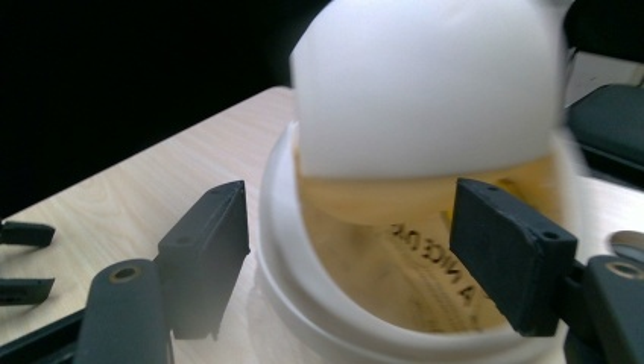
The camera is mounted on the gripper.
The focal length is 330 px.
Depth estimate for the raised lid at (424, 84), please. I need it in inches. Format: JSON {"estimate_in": 3.7}
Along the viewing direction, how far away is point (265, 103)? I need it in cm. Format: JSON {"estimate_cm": 56.8}
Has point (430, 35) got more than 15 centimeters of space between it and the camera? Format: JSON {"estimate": false}
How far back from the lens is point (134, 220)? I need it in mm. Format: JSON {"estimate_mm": 367}
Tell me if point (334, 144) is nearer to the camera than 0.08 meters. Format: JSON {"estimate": false}
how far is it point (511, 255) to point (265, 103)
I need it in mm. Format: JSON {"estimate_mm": 533}
